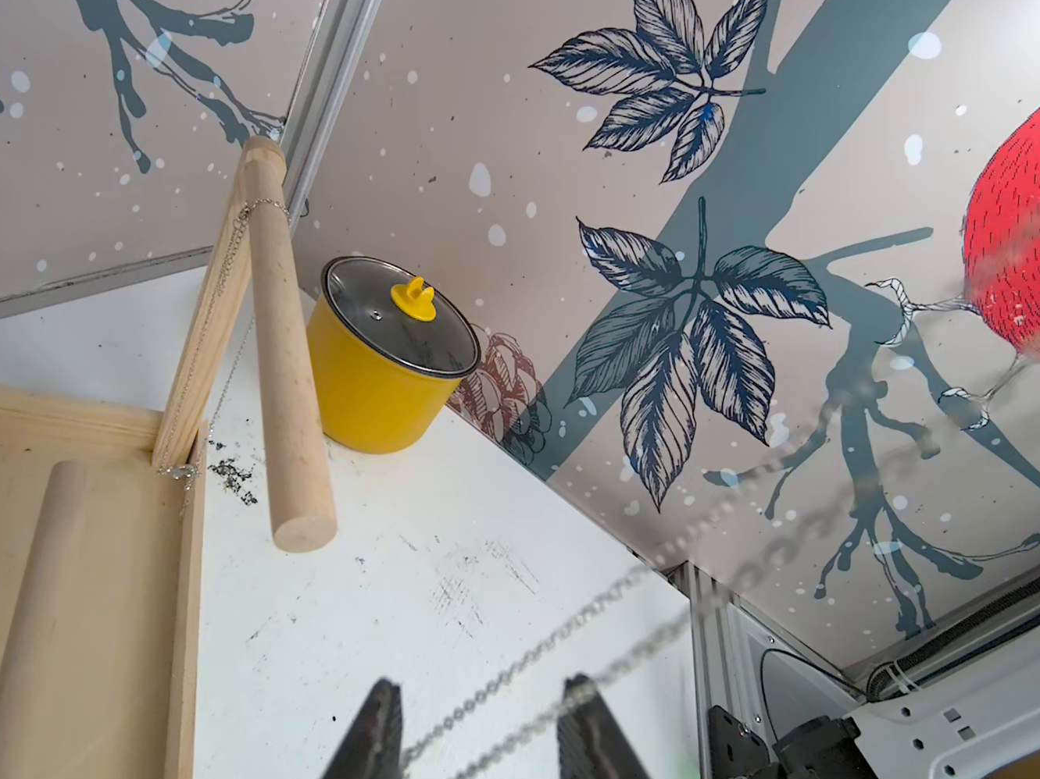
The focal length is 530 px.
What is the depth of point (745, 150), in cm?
51.4
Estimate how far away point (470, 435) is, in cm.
66.8
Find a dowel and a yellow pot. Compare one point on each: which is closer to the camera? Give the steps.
Dowel: at (304, 518), depth ~ 14.4 cm
Yellow pot: at (392, 343), depth ~ 47.1 cm
Compare the depths: 14.4 < 47.1
Closer to the camera: dowel
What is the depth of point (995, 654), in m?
0.344
